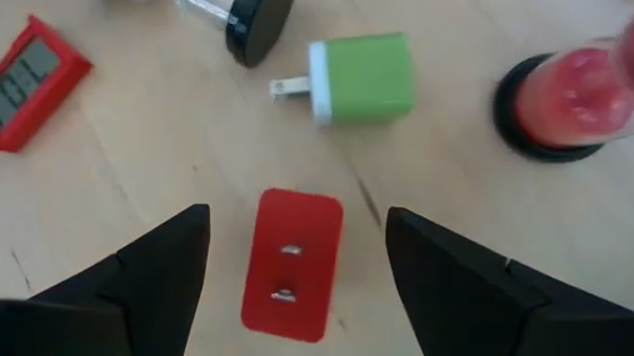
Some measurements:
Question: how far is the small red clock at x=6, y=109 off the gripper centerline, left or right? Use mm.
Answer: 135 millimetres to the left

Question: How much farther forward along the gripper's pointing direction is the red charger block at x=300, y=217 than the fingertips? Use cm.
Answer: 1.8 centimetres

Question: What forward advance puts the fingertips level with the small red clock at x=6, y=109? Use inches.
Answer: 3.8 inches

